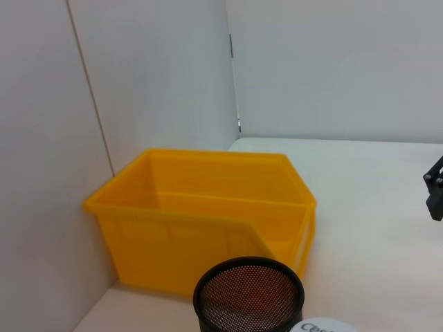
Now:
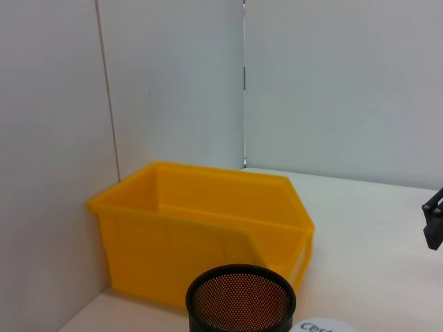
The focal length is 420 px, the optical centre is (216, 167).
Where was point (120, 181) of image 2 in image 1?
[114, 175]
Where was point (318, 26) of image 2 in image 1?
out of view
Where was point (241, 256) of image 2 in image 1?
[245, 245]
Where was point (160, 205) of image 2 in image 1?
[159, 193]
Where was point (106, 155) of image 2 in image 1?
[97, 151]
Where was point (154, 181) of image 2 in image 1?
[149, 170]
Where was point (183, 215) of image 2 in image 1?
[183, 200]
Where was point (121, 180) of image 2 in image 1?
[115, 174]
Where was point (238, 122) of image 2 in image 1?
[229, 93]
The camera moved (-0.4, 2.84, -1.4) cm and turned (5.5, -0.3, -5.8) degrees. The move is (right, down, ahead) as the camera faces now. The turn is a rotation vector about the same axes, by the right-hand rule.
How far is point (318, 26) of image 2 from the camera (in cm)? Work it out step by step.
Match in image 1: out of view, so can't triangulate
Depth: about 73.7 cm
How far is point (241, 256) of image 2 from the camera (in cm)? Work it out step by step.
Match in image 1: (245, 245)
Lens distortion: small
Corrected for the turn = (245, 245) rotated by (-5.5, 0.3, 5.8) degrees = (238, 290)
Shift in y = 290 - 256 = 34 px
Pixels from centre = 290 - 167 = 123 px
Depth = (focal length * move down - pixels from centre * move ahead) / shift = (420 * 2.84 - 123 * (-1.4)) / 34 = (1192.8 - (-172.2)) / 34 = 1365 / 34 = 40.1 cm
